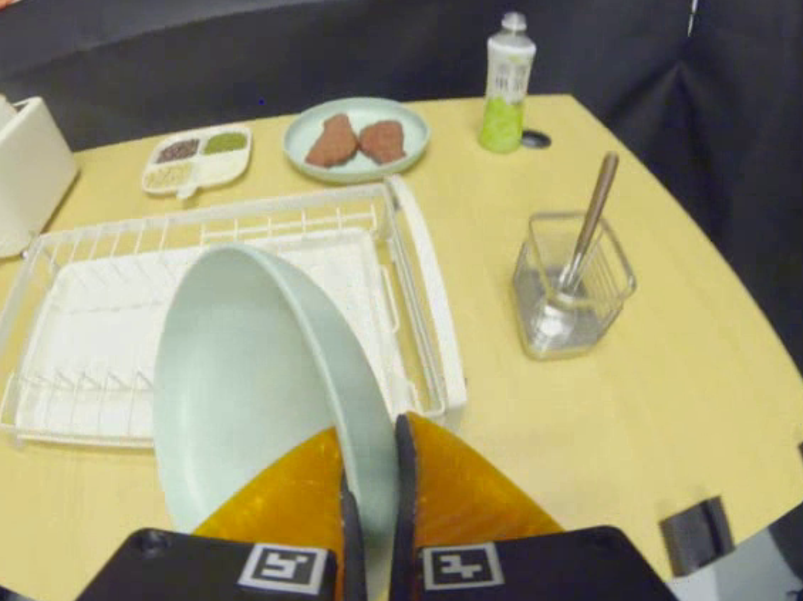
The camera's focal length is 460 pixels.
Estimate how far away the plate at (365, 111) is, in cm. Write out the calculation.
True size ≈ 21.3 cm
Edges: (283, 146), (427, 135)
Apparent size = √((427 - 283)² + (146 - 135)²) = 144 px
Depth = focal length × true size / apparent size = 460 × 21.3 / 144 = 68.0 cm
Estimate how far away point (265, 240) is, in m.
0.490
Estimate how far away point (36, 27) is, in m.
0.558
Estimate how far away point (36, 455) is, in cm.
28.0
